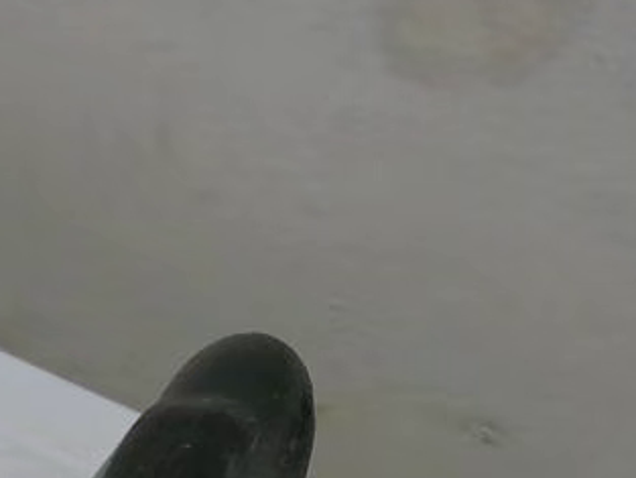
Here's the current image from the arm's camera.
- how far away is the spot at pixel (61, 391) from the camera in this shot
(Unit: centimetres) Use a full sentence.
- From the viewpoint of this photo, the spot at pixel (61, 391) is 29.5cm away.
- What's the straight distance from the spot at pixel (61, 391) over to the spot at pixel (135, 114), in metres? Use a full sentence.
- Measured point to point, the spot at pixel (61, 391) and the spot at pixel (135, 114) are 0.139m apart.
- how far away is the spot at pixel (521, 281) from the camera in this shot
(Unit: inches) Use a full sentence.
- The range from the camera to the spot at pixel (521, 281) is 12.6in.
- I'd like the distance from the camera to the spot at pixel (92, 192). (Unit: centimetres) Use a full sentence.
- From the viewpoint of this photo, the spot at pixel (92, 192) is 41.2cm away.
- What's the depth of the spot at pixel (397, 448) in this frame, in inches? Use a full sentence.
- In camera coordinates, the spot at pixel (397, 448) has a depth of 14.9in.
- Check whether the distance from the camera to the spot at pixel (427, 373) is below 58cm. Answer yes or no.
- yes
